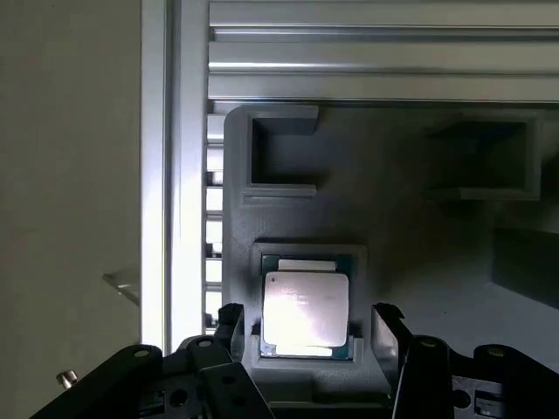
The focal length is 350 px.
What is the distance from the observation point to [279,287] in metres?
0.169

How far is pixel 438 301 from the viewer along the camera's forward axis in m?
0.182

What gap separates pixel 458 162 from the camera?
179mm

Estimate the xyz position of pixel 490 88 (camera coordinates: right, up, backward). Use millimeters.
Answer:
(114, 68, -184)

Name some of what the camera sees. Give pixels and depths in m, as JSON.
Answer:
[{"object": "small flat square cpu", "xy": [307, 308], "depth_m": 0.169}]

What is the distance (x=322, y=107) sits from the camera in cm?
18.2

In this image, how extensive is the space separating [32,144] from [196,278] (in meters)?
1.187

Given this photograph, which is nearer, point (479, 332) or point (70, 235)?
point (479, 332)

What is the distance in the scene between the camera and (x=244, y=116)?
0.474ft

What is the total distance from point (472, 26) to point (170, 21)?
0.166 meters

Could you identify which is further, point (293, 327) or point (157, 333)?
point (157, 333)

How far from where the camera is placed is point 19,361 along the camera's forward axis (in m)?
1.105

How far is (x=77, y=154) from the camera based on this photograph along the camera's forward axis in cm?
108.0

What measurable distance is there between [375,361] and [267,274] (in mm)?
78

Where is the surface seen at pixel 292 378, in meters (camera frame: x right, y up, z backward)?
(0.007, -0.089, -0.184)

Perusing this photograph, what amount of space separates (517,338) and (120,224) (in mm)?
1094

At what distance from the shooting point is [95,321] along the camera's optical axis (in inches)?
42.79

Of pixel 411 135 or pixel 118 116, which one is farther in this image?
pixel 118 116
